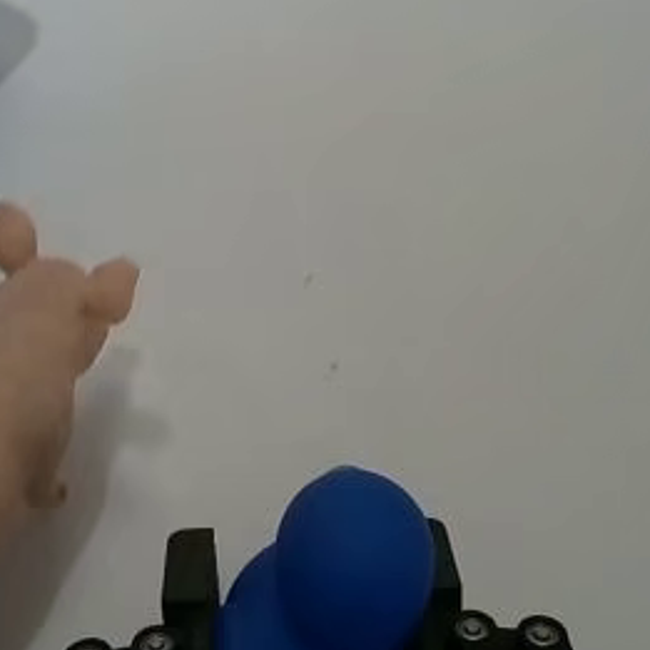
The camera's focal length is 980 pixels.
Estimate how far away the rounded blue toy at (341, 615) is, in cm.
15.4
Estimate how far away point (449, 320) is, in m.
0.235
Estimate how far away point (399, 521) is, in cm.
14.9
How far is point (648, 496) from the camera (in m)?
0.213
